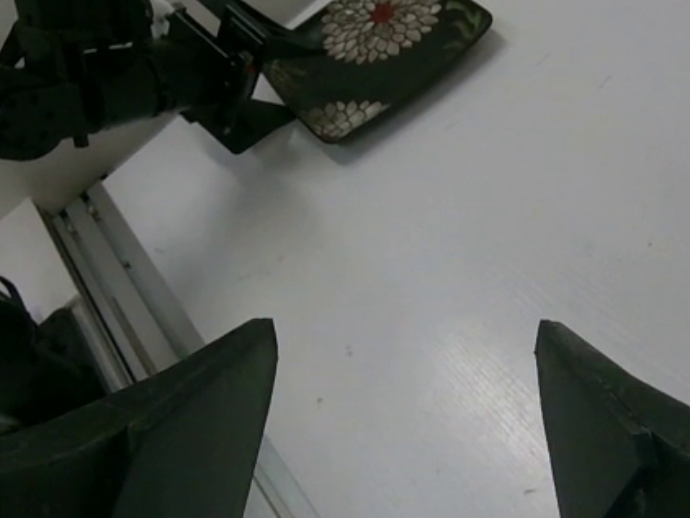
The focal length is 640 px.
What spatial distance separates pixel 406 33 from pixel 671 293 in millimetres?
368

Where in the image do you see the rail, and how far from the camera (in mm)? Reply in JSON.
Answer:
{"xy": [138, 324], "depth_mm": 595}

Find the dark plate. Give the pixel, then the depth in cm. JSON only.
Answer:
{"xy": [389, 28], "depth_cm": 63.6}

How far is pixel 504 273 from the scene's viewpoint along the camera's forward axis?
44.5 centimetres

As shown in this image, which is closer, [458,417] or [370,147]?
[458,417]

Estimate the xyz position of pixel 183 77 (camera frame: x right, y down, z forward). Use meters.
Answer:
(-0.122, -0.140, 0.511)

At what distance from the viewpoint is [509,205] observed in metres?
0.474

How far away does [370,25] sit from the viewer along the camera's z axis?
652mm

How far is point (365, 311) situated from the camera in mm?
483

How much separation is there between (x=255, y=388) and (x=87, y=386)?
1.489 ft

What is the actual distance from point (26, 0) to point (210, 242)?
0.243 m

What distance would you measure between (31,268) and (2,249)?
6.7cm

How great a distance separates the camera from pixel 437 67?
56.3 cm

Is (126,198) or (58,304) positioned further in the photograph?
(126,198)

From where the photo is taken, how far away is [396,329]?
46.3cm

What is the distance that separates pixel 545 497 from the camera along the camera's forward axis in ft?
1.173

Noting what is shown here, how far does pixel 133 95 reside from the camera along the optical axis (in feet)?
1.573

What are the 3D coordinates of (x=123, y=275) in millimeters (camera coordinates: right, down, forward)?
(-208, 15, 641)

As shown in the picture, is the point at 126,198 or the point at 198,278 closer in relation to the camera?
the point at 198,278
